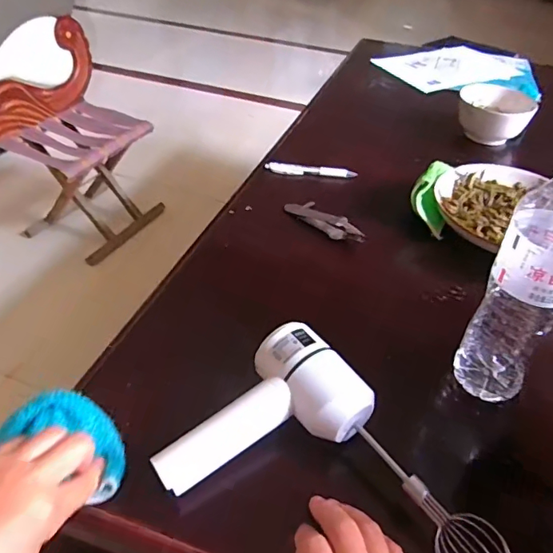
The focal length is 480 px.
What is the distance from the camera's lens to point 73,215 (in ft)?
4.619

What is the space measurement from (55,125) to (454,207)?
1149 millimetres

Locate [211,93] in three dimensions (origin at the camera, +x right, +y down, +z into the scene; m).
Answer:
(-0.306, -0.864, 2.274)

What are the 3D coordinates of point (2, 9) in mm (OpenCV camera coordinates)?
(-918, -895, 1639)

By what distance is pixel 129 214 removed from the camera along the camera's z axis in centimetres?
148.7

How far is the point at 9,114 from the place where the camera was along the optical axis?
1.741 meters

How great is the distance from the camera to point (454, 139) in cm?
85.3

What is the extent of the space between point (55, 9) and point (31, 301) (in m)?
1.253

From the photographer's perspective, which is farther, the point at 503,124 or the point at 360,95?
the point at 360,95

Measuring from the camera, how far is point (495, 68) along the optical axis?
1187mm

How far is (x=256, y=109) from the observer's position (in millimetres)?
2279

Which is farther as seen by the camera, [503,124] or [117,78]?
[117,78]

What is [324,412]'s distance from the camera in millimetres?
359

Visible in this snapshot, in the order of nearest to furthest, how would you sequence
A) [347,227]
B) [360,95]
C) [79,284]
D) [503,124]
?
[347,227], [503,124], [360,95], [79,284]

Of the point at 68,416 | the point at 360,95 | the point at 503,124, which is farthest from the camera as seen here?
the point at 360,95

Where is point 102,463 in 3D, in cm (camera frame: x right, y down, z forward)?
(-13.0, 14.0, 36.1)

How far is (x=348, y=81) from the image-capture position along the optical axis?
102.2cm

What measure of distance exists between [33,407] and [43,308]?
3.279 ft

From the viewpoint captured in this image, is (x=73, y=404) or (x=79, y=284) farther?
(x=79, y=284)

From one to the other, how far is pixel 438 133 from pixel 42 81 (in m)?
1.632

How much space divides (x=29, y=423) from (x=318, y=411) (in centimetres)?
21.7

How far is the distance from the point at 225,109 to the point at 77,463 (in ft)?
7.119

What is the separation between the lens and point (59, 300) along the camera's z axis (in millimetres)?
1290
